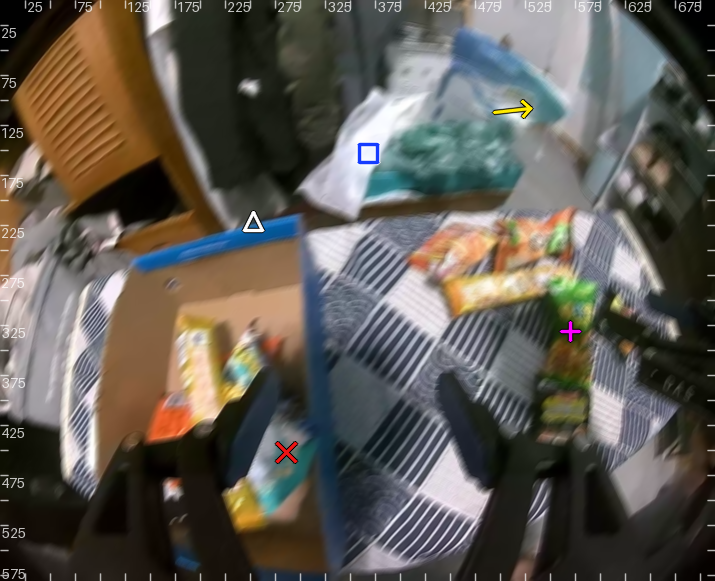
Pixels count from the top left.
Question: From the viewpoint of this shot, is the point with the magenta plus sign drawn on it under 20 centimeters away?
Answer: No.

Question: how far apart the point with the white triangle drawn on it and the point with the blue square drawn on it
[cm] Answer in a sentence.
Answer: The point with the white triangle drawn on it and the point with the blue square drawn on it are 42.4 centimeters apart.

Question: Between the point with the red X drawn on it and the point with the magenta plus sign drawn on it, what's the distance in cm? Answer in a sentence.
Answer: The segment joining the point with the red X drawn on it and the point with the magenta plus sign drawn on it has a length of 32.1 centimeters.

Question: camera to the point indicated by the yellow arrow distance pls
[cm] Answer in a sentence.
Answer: The scene depth at the point indicated by the yellow arrow is 31.0 centimeters.

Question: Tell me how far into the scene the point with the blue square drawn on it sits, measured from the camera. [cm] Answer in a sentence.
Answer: Along the camera's viewing axis, the point with the blue square drawn on it is 42.0 centimeters out.

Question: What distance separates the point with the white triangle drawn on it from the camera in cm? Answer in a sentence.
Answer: Looking through the camera, the point with the white triangle drawn on it is about 70.8 centimeters away.

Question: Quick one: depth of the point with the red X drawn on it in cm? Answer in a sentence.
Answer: Looking through the camera, the point with the red X drawn on it is about 16.3 centimeters away.

